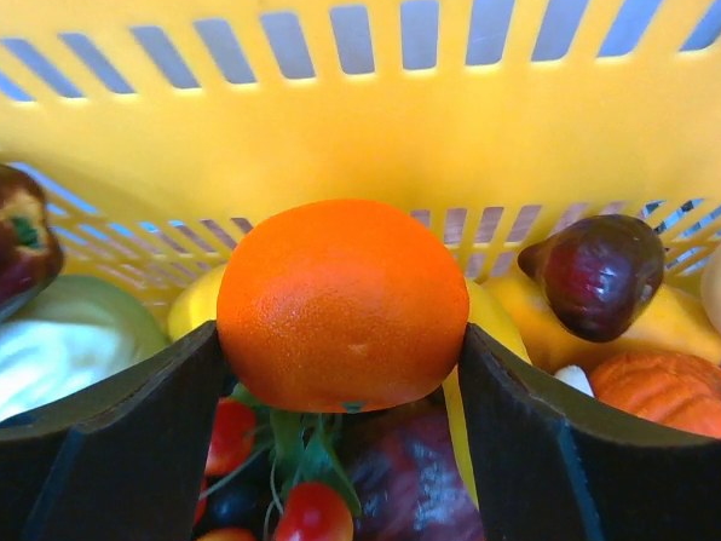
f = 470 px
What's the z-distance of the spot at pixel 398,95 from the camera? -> about 12.8 centimeters
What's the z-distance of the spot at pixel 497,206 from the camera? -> about 18.7 centimeters
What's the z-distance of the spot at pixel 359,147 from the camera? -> about 15.1 centimeters
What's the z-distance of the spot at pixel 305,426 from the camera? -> about 17.0 centimeters
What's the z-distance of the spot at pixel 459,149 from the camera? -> about 15.2 centimeters
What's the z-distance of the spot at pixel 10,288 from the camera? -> about 14.9 centimeters
